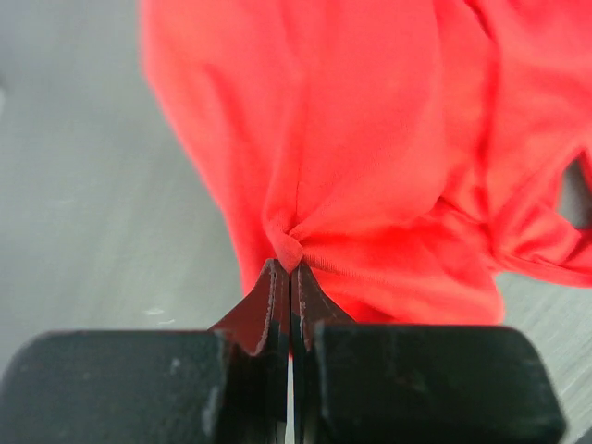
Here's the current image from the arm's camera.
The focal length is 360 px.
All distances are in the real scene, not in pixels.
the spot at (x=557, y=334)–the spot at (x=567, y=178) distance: 110 mm.
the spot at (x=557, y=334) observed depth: 254 mm.
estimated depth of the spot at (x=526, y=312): 258 mm.
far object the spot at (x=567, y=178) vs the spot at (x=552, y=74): The spot at (x=567, y=178).
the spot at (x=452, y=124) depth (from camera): 208 mm.
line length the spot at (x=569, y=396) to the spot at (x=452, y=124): 215 mm.
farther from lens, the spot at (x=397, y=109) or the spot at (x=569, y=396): The spot at (x=569, y=396).
